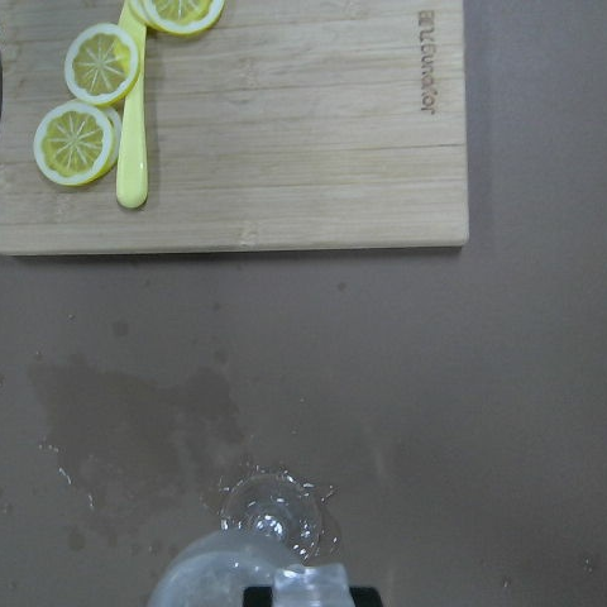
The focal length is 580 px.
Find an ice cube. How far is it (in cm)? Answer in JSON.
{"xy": [311, 587], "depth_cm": 15.3}
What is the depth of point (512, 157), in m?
0.390
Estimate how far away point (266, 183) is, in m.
0.397
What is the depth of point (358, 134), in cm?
39.0
